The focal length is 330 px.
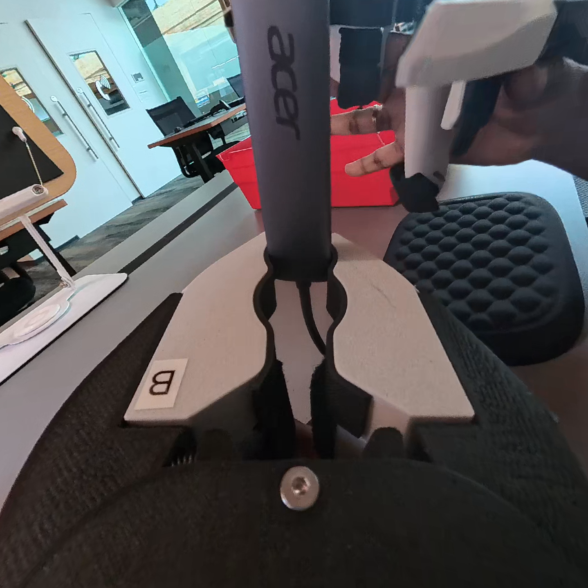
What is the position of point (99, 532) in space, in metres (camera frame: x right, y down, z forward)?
(-0.026, 0.032, 0.050)

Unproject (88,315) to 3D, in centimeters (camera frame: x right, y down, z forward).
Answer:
(-27.9, 2.4, 46.2)

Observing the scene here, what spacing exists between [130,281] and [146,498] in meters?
0.506

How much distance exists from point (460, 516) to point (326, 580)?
0.020m

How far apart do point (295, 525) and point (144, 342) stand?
0.053 m

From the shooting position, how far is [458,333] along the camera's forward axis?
0.081m

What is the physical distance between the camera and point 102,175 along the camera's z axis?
4527mm

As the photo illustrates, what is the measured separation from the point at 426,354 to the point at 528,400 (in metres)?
0.020

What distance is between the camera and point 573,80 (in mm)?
160

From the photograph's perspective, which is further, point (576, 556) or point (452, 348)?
point (452, 348)

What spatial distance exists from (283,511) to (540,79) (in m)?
0.201

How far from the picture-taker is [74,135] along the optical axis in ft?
13.789

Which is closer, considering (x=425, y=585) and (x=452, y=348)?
(x=425, y=585)

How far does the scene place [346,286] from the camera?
9.6 cm

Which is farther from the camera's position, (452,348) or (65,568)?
(452,348)

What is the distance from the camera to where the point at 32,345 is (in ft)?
1.446

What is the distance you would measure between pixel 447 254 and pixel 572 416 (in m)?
0.124

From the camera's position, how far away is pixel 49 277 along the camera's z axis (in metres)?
3.446

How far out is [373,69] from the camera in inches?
6.81

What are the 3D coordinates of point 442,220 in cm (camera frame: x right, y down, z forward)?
(13.1, -6.8, 28.2)

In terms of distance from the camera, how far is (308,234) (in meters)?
0.098
